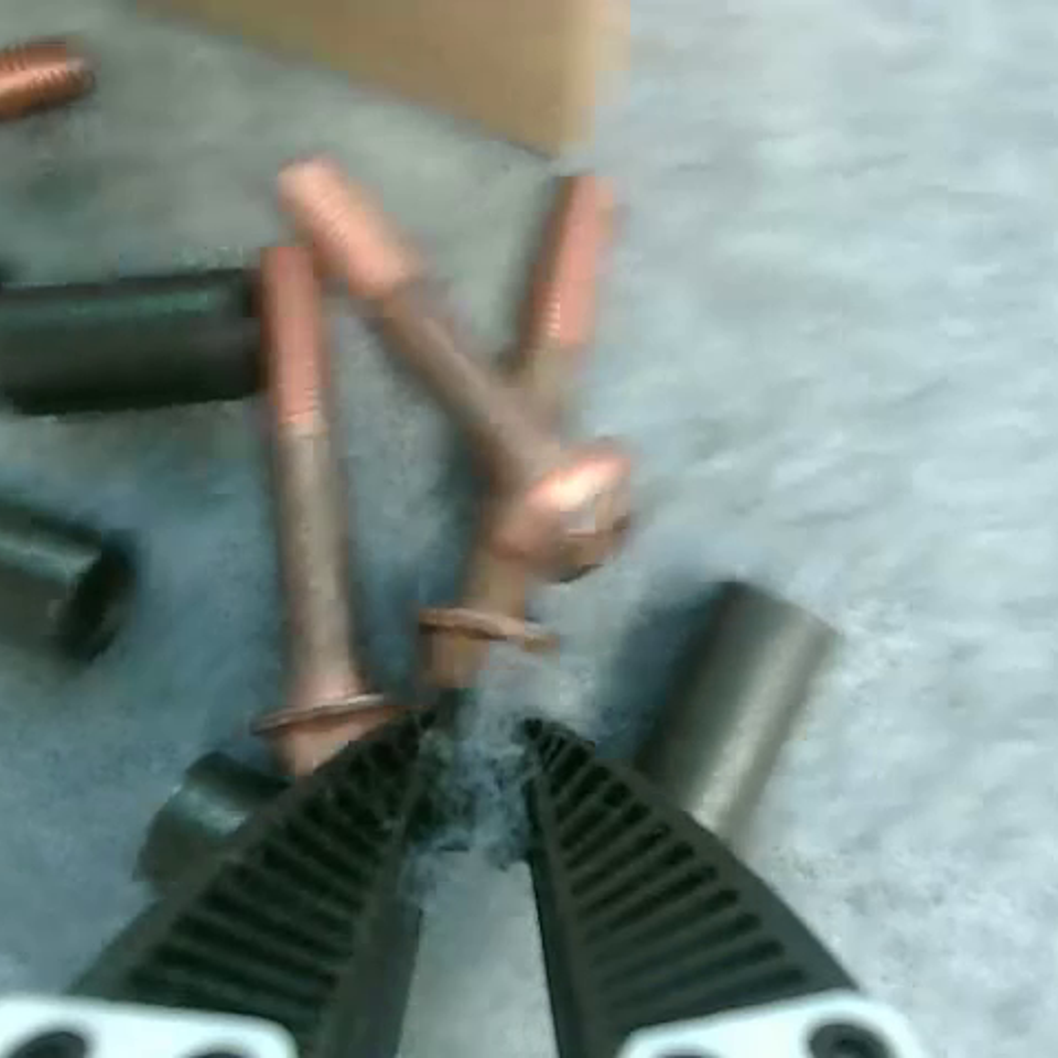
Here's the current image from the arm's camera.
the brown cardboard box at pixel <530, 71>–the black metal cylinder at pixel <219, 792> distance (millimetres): 100
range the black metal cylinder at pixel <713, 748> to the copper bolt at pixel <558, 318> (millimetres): 61
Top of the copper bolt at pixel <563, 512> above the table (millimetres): 25
